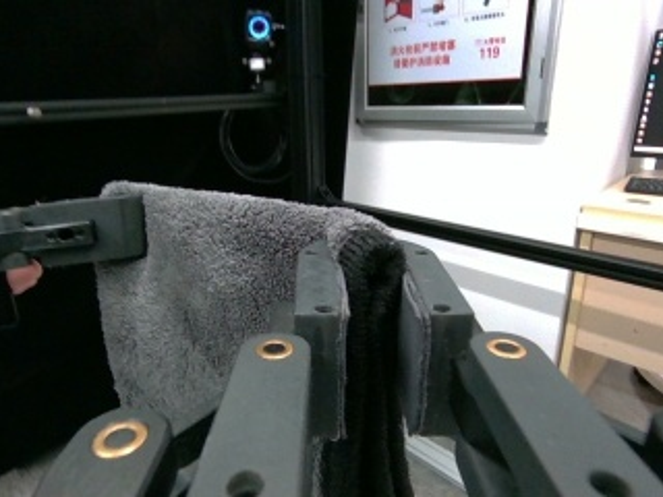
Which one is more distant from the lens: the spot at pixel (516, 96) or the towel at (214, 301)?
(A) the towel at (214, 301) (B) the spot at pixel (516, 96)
(B) the spot at pixel (516, 96)
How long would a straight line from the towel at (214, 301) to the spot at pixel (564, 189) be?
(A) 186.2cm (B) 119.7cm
(B) 119.7cm
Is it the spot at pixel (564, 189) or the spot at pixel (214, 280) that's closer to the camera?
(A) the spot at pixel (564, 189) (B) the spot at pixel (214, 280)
(B) the spot at pixel (214, 280)
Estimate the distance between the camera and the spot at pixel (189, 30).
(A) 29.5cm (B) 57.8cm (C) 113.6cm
(C) 113.6cm
